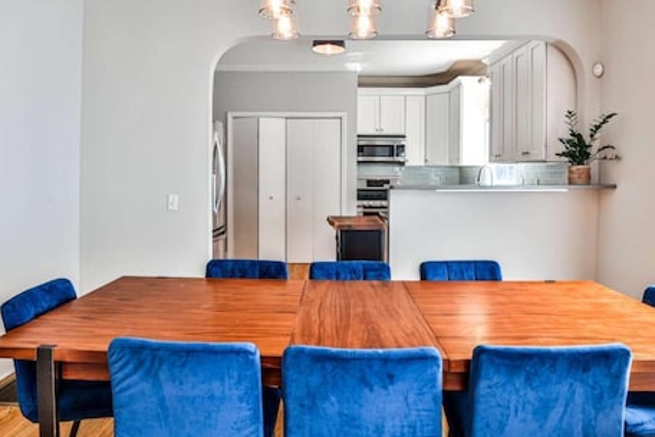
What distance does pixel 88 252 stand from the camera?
3.58 metres

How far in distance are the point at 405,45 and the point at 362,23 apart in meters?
3.18

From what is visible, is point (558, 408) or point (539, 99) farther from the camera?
point (539, 99)

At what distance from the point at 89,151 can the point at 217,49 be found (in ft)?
3.79

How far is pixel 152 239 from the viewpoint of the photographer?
355 centimetres

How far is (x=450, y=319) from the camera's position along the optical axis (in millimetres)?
1767

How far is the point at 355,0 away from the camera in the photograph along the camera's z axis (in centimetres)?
180

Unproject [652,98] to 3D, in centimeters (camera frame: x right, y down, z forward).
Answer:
(190, -70, 293)

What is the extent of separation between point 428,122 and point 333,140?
1.39m

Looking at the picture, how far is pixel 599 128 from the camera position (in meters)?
3.43

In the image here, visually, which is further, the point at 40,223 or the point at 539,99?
the point at 539,99

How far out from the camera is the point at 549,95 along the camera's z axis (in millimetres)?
3655

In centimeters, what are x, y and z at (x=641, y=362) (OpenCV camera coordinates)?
(84, 38, 140)

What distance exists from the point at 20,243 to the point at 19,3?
4.55 feet

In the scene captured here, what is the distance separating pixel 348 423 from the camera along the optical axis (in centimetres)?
135

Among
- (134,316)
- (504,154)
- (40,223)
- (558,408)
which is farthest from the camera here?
(504,154)

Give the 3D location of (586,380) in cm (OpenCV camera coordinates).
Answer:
(67, 42, 135)

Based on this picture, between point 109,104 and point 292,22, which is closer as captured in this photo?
point 292,22

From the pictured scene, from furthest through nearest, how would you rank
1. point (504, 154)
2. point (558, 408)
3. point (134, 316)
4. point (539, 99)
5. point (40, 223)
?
point (504, 154) > point (539, 99) > point (40, 223) > point (134, 316) > point (558, 408)

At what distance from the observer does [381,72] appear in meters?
6.54

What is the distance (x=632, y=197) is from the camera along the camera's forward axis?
3192mm

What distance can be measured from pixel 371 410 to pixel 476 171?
13.9ft

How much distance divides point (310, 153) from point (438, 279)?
398 cm
